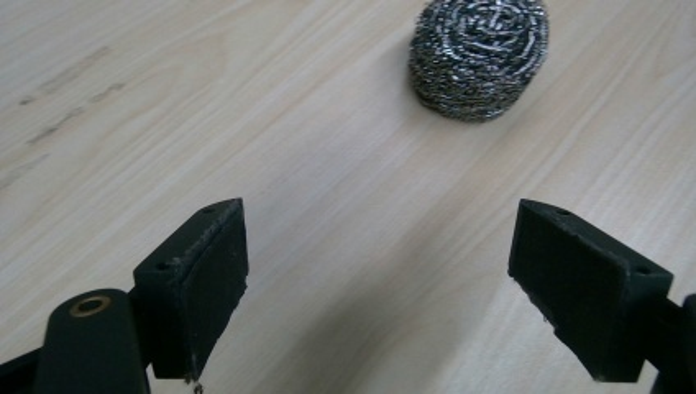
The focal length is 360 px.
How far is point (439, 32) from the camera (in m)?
0.148
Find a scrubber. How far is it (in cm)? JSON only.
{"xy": [480, 56], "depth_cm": 14.2}
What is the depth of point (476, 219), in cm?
15.9
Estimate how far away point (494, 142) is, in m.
0.172
